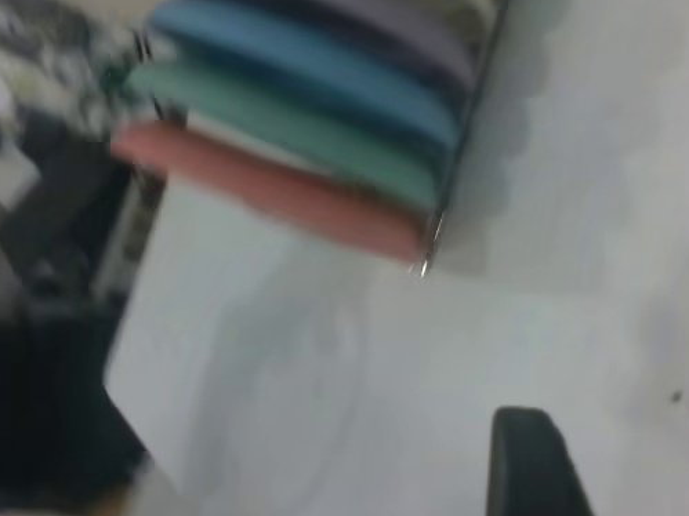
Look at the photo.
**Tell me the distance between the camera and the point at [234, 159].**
40.9 centimetres

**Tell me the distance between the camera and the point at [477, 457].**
46.7 centimetres

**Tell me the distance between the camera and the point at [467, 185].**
52.5 centimetres

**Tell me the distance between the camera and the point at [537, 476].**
10.2 centimetres

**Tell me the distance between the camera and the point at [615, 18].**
45.9 centimetres

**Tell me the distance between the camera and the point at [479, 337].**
48.6 centimetres

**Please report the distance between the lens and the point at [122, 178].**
141.7 centimetres

